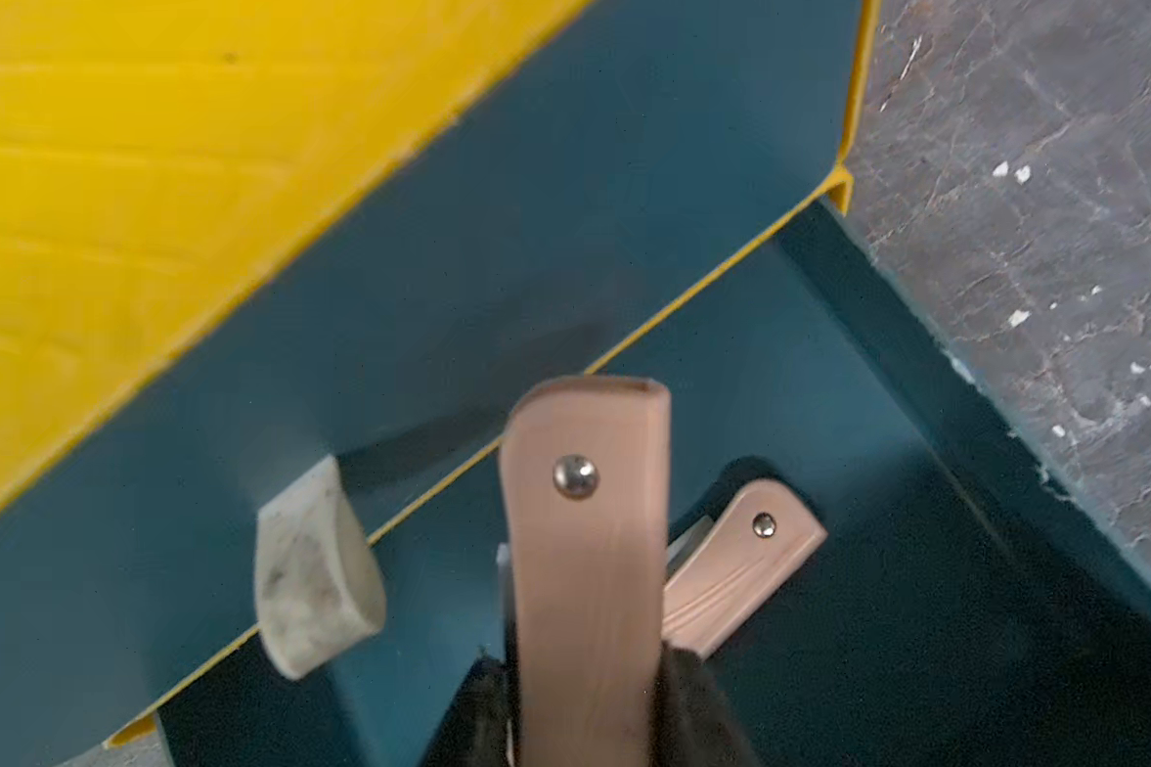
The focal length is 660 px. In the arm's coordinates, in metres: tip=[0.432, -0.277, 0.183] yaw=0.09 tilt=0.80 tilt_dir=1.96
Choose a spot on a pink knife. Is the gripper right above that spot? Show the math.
Pink knife: pixel (586, 580)
Spot straight below the gripper: (582, 700)
Offset right in the picture ≈ 0.009 m
Offset up in the picture ≈ 0.017 m
Picture right, in the arm's axes = (cos(yaw), sin(yaw)) = (cos(0.09), sin(0.09)) = (0.996, 0.090)
Picture up, in the arm's axes = (-sin(yaw), cos(yaw)) = (-0.090, 0.996)
Move = offset right · picture right + offset up · picture up = 0.009 · (0.996, 0.090) + 0.017 · (-0.090, 0.996) = (0.007, 0.018) m
Target = tip + move = (0.432, -0.277) + (0.007, 0.018) = (0.439, -0.259) m
Length of the move = √(0.007² + 0.018²) = 0.019 m
Lined up (within 0.02 m)? 0.019 < 0.02, so yes
